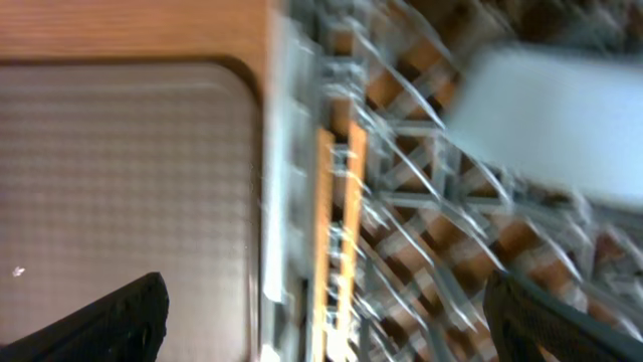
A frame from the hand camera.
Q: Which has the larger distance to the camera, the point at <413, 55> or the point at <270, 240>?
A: point at <413, 55>
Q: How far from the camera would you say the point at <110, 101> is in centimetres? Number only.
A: 30.3
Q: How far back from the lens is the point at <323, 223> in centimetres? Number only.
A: 26.2
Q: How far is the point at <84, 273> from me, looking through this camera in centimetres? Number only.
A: 32.4
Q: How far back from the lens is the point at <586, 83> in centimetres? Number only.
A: 13.3
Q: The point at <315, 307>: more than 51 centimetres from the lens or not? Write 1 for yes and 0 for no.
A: 0
